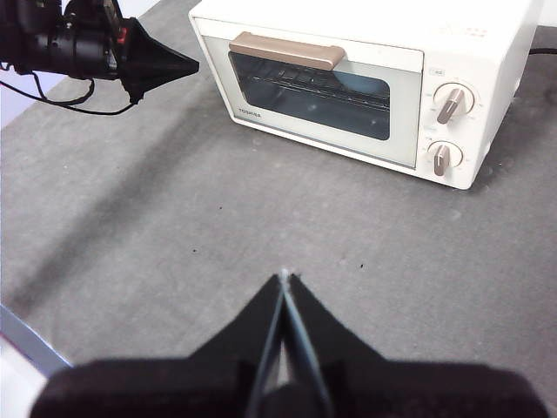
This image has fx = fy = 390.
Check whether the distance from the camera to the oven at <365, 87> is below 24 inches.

Yes.

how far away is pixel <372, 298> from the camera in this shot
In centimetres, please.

43.6

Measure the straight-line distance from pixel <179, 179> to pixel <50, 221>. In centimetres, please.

21.0

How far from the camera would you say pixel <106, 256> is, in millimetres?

548

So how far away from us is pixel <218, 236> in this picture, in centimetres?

52.9

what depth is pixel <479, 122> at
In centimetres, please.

37.9

